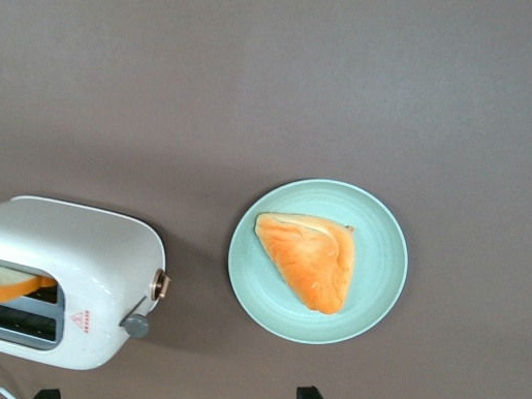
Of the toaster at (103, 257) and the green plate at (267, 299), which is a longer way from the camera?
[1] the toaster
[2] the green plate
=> 2
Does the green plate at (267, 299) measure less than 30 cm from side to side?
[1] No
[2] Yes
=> 2
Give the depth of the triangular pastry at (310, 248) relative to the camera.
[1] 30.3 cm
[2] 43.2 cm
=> 2
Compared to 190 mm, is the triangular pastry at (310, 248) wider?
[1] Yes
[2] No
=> 2
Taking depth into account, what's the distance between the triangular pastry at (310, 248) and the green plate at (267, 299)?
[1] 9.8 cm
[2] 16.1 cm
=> 1
